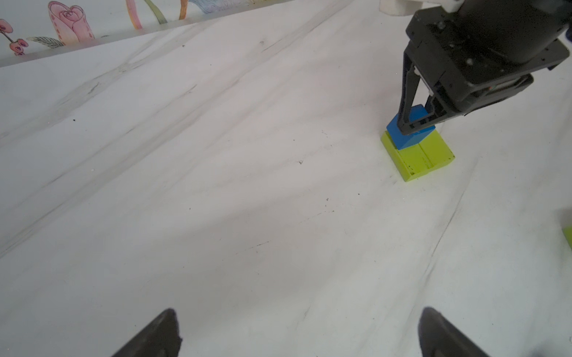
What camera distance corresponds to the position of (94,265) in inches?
9.79

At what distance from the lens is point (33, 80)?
35.8 cm

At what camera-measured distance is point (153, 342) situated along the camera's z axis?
81mm

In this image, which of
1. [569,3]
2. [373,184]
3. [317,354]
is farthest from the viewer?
[373,184]

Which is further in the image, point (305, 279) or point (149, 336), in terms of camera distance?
point (305, 279)

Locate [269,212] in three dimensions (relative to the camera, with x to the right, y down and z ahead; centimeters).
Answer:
(-1.7, 3.4, 26.4)

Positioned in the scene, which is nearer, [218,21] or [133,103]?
[133,103]

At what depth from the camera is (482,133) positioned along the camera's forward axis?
0.297 m

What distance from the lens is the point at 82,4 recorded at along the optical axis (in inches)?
15.13

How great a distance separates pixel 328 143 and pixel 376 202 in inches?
3.42

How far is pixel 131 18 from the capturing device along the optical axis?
1.363ft

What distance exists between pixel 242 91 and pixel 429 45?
0.772 ft

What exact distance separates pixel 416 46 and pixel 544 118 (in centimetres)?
27.8

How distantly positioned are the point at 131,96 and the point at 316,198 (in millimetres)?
276

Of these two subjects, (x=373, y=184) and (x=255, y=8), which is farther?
(x=255, y=8)

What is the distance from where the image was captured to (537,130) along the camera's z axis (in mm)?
295

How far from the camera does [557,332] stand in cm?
20.5

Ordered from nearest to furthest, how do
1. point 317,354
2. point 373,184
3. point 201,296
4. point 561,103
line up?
point 317,354 → point 201,296 → point 373,184 → point 561,103

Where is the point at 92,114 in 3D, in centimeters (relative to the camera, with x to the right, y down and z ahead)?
(-24.5, -7.6, 32.9)

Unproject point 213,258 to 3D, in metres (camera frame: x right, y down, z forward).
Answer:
(-0.070, 0.074, 0.247)

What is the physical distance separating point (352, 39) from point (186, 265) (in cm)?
36.8

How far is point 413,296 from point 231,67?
1.135ft

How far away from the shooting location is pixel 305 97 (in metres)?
0.330
